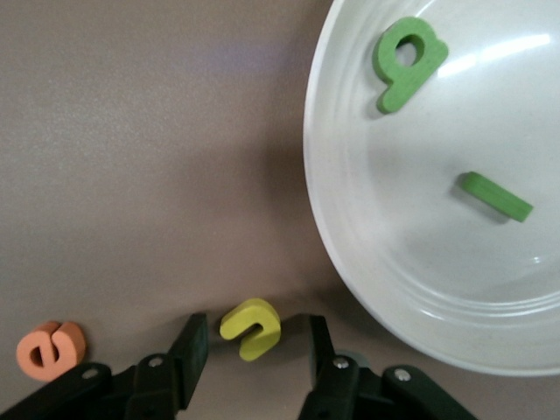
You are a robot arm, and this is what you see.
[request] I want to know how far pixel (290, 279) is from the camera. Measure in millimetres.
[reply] 155 mm.
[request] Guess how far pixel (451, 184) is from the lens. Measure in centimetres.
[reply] 14.6 cm.
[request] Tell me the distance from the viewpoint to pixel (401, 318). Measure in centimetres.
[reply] 13.6 cm.
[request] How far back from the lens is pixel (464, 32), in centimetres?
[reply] 13.5 cm.
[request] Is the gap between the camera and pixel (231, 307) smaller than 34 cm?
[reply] Yes.
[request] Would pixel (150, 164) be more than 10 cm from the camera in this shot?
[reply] Yes.
